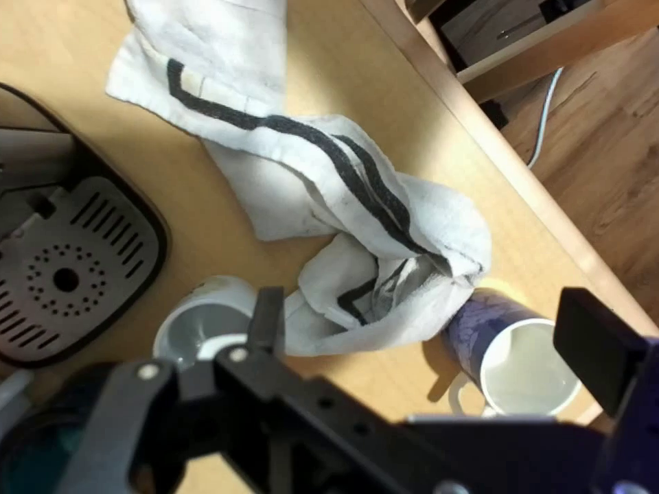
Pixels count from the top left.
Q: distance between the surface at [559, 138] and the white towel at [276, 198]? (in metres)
Straight line: 1.043 metres.
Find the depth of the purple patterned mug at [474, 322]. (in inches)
Roughly 15.6 inches from the viewpoint.
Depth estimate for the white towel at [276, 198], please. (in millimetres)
That's 381 millimetres.
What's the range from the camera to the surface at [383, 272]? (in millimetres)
Around 393 millimetres.
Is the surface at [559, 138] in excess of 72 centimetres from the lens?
yes
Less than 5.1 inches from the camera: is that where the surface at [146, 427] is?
yes
